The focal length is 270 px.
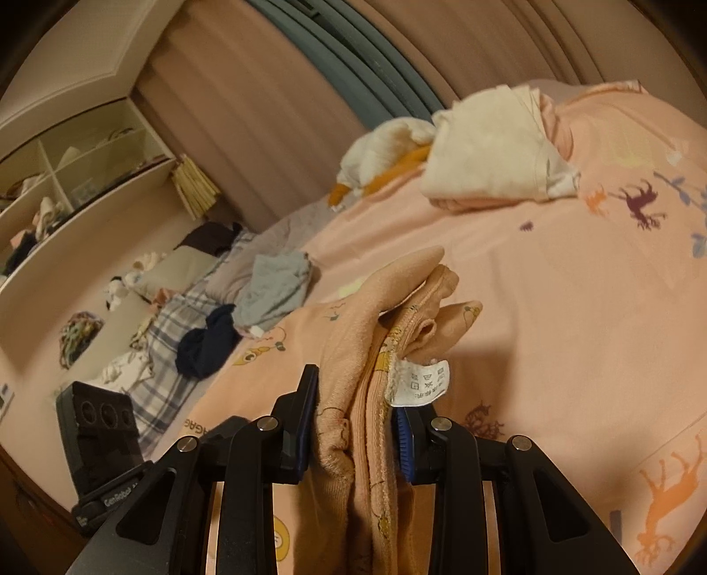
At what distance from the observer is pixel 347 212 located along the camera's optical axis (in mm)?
676

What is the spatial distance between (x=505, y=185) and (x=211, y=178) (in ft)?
5.83

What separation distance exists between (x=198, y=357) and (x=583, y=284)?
94.8 cm

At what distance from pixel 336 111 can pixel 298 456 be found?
145.9 cm

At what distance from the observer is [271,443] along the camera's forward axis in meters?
0.07

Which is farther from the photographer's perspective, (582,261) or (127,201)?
(127,201)

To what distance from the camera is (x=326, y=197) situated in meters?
1.34

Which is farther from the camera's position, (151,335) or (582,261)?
(151,335)

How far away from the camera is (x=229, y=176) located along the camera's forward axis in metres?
1.49

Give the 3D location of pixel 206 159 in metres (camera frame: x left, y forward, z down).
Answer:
(0.961, 1.420, -0.939)

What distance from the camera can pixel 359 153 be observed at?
0.81 metres

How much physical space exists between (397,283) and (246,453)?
0.297 feet

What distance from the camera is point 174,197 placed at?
151.8 centimetres

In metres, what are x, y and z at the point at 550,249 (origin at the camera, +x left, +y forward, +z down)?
(-0.240, 0.261, -0.064)

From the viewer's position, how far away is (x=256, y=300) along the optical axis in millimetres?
773

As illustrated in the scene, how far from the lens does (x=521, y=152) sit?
31.5cm

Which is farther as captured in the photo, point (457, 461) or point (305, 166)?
point (305, 166)

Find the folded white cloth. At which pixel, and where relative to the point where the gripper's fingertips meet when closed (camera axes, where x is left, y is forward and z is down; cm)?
[486, 151], offset (-22.2, 23.2, -28.8)
